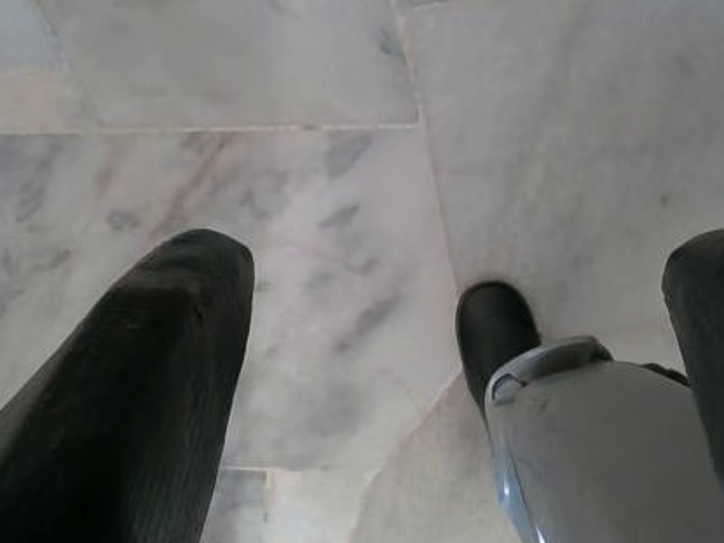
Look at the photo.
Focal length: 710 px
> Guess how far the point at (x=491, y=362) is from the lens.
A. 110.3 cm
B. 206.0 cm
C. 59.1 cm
C
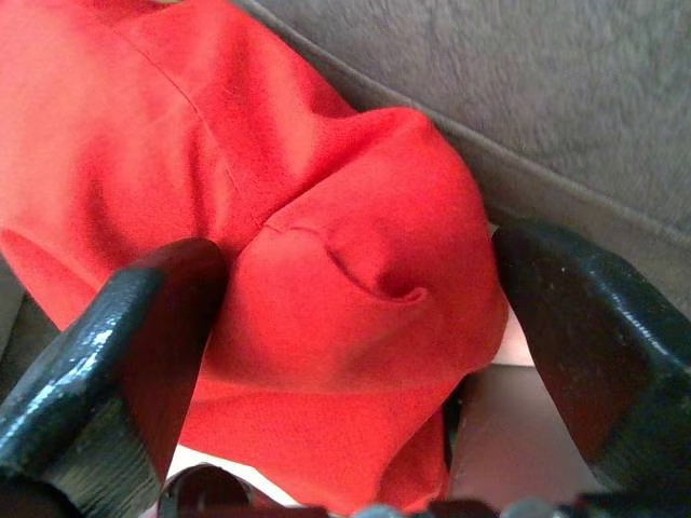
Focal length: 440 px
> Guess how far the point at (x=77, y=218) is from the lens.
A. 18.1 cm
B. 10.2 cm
B
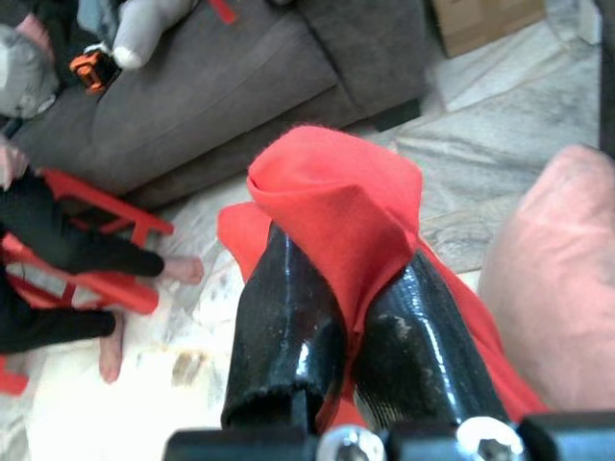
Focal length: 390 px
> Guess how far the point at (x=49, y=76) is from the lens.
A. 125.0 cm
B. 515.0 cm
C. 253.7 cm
A
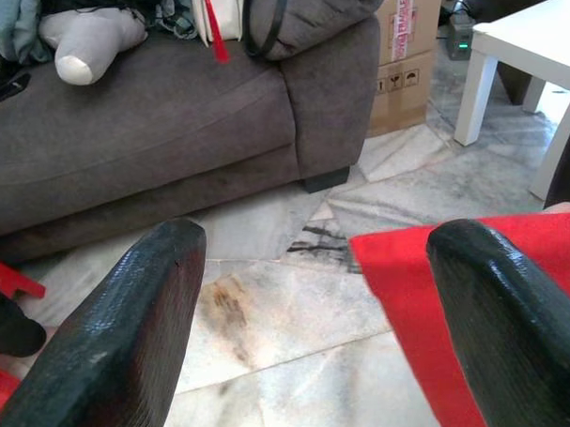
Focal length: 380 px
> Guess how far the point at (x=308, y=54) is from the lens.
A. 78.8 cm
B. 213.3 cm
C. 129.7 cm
A
